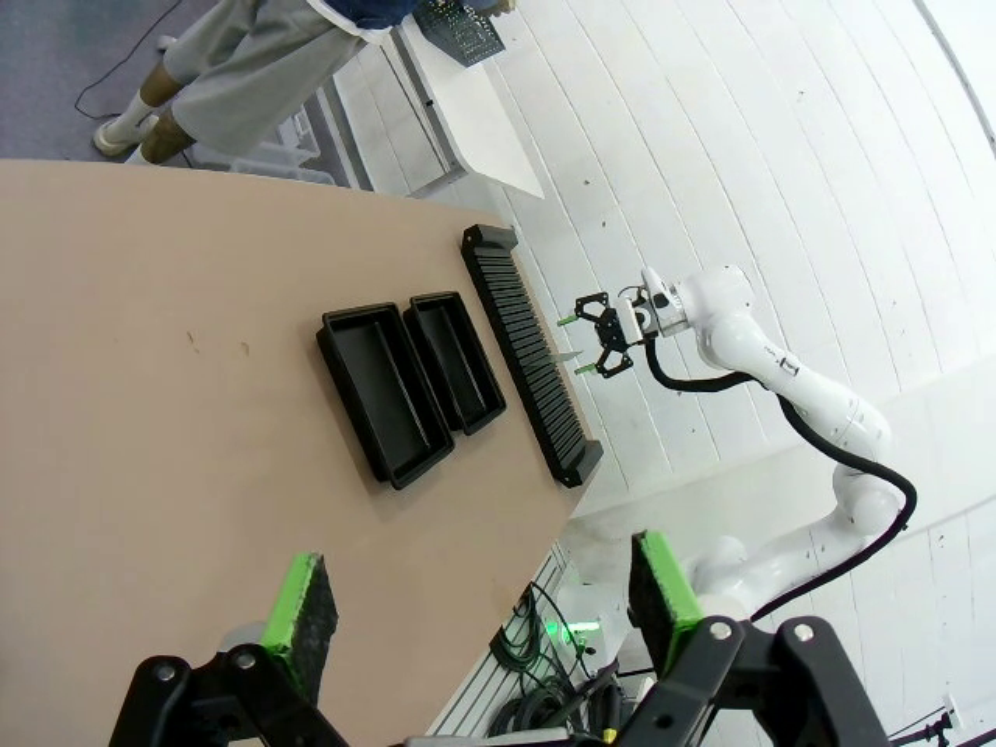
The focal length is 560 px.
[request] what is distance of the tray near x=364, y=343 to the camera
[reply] 62.1 centimeters
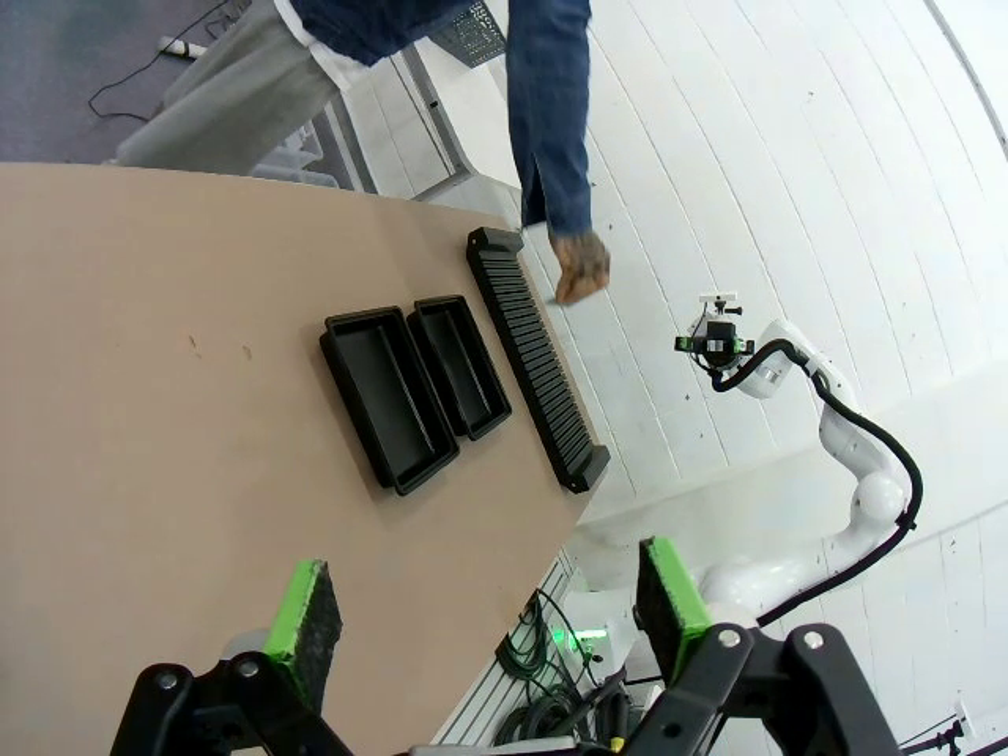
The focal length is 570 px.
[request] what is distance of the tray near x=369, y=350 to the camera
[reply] 62.1 centimeters
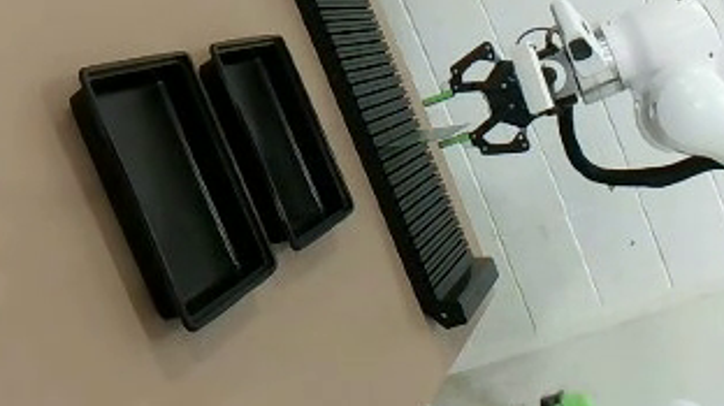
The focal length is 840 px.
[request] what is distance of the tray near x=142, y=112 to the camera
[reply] 62.1 centimeters
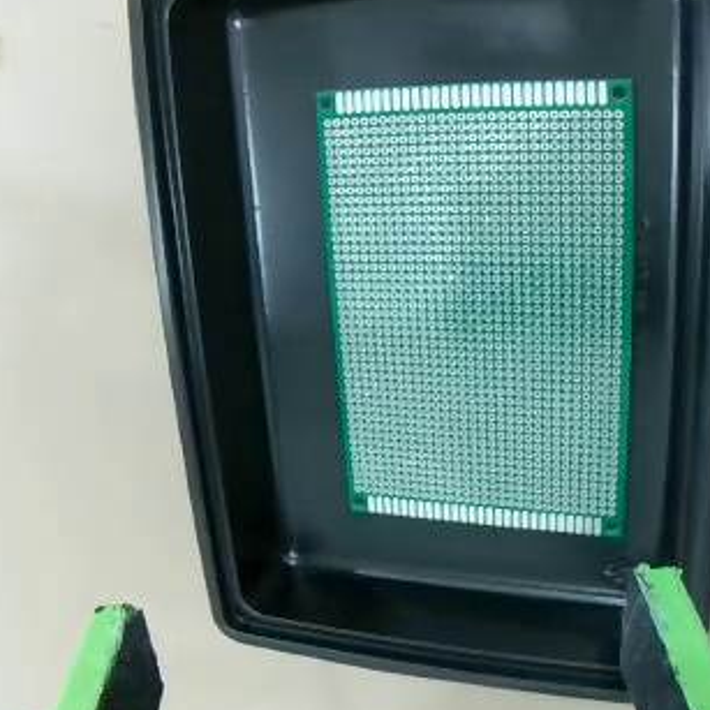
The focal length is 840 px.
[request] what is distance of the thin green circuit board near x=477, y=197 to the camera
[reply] 20.1 centimeters
